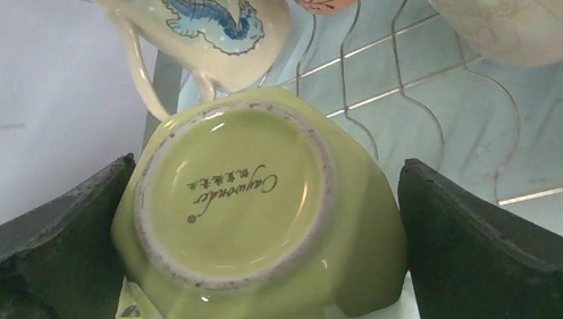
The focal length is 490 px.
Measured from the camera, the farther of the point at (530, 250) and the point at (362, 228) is the point at (362, 228).
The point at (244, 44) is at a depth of 34.6 centimetres.
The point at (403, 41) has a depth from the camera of 29.4 centimetres.
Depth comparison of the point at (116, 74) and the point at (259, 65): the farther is the point at (116, 74).
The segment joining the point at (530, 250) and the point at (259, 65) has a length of 29.5 centimetres.
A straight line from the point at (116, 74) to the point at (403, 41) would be 38.0 centimetres long.
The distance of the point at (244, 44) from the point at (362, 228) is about 26.1 centimetres.
